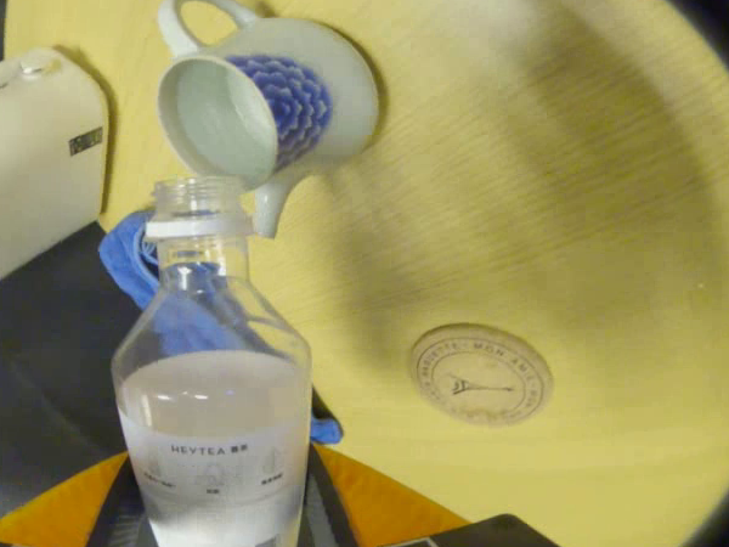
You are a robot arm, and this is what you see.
(1) How much distance separates the camera from the point at (4, 193) in centimetres? Round it. Leave out the unit.
Solution: 19
(2) I want to know how far the point at (272, 536) is from the point at (106, 444). (in centimetres) Round it. Leave out the unit.
Solution: 36
(3) Tell which is farther away: the point at (106, 444) or the point at (410, 208).
Solution: point at (106, 444)
(4) If I'm looking through this camera, how far away is the point at (275, 360) in centimetres? Round it. Leave out the unit.
Solution: 10
(5) How far does the camera sit from the point at (11, 326) in centimetres? Round it. Leave out the unit.
Solution: 28
